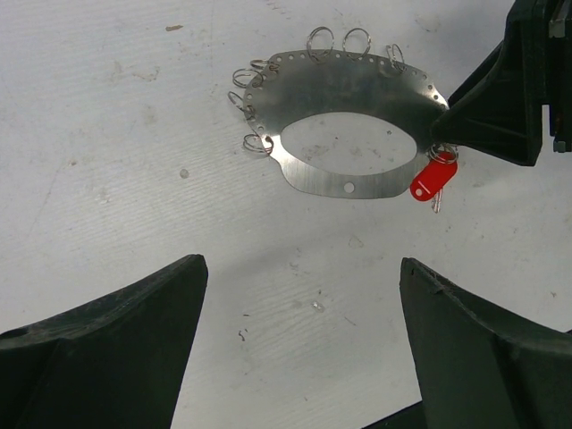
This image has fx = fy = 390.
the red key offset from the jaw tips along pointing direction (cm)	15.5
